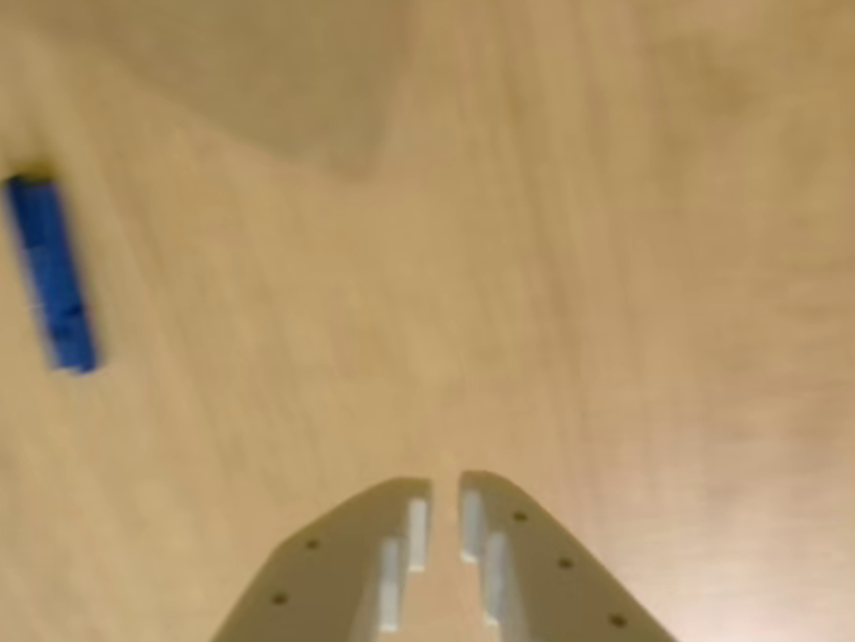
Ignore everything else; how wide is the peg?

Best guess: 12 mm.

